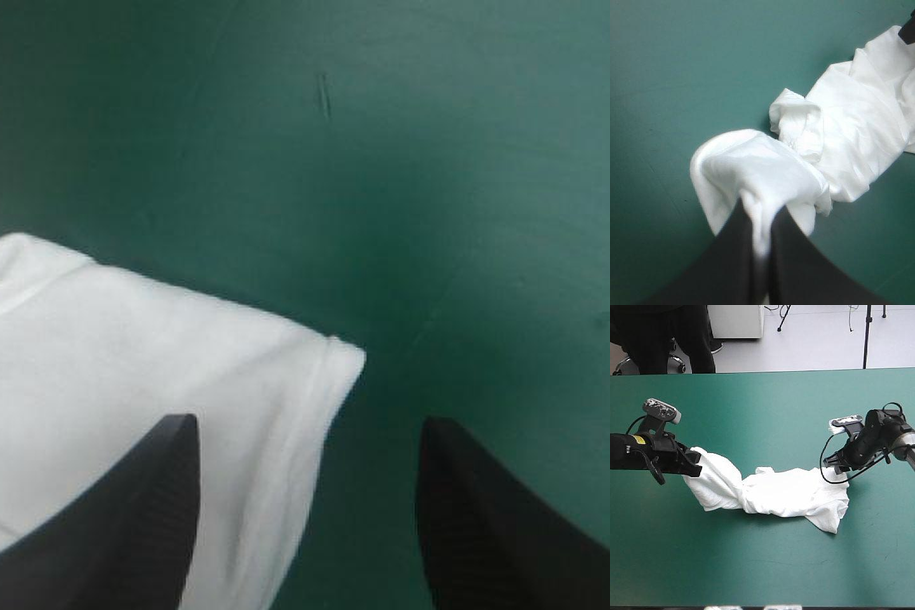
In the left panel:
fingertip-to-T-shirt at pixel (76,348) lateral offset (centimeters): 5.1 to the left
the T-shirt at pixel (76,348) height off gripper centerline, wrist view (centimeters): 1.0 up
the T-shirt at pixel (76,348) along-axis distance ahead of gripper (centimeters): 2.8
